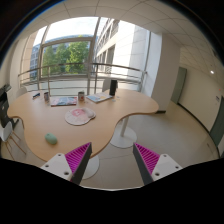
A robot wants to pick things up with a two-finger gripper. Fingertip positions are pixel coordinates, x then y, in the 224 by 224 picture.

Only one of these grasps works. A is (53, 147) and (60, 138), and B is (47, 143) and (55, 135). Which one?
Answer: B

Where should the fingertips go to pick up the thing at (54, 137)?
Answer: [[46, 142], [55, 135]]

